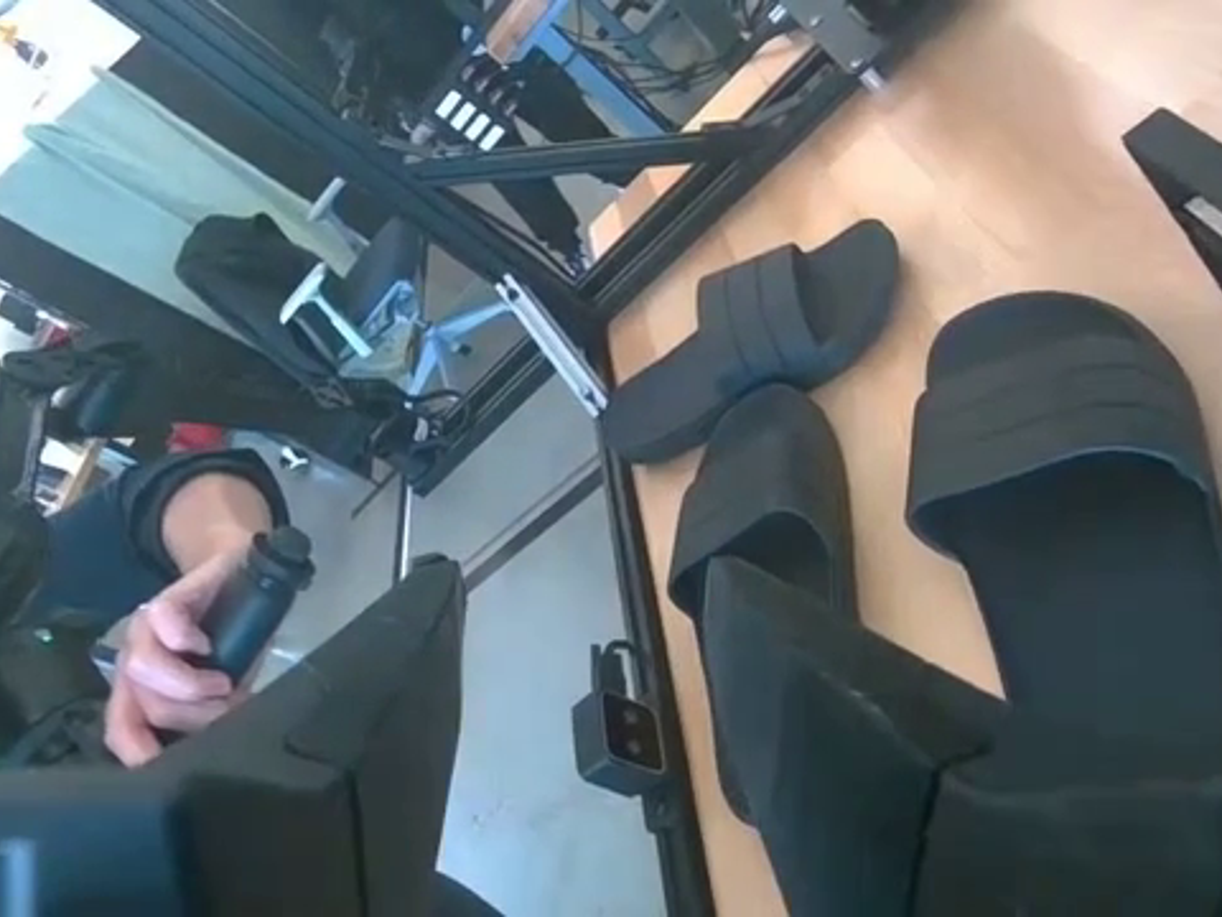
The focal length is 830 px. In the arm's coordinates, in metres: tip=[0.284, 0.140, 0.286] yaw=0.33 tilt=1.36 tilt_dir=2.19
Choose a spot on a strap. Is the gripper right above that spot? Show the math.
Strap: pixel (1083, 396)
Going straight down, the gripper lands: right of the picture
Error right in the picture ~ 0.044 m (as if seen from straight overhead; perspective puts the point's pixel left of the landing spot)
Error up in the picture ~ 0.196 m
Picture right, in the arm's axes = (cos(yaw), sin(yaw)) = (cos(0.33), sin(0.33)) = (0.946, 0.324)
Picture up, in the arm's axes = (-sin(yaw), cos(yaw)) = (-0.324, 0.946)
Move = error right * picture right + error up * picture up = 0.044 * (0.946, 0.324) + 0.196 * (-0.324, 0.946) = (-0.022, 0.200) m
New position = tip + move = (0.284, 0.140) + (-0.022, 0.200) = (0.262, 0.340) m
Length of the move = sqrt((-0.022)**2 + 0.200**2) = 0.201 m
Lined up (within 0.02 m)? 0.201 >= 0.02, so no
